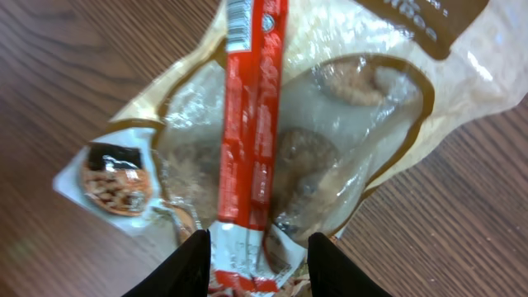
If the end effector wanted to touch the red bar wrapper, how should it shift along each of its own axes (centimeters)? Should be 1 cm left, 2 cm down and 1 cm forward.
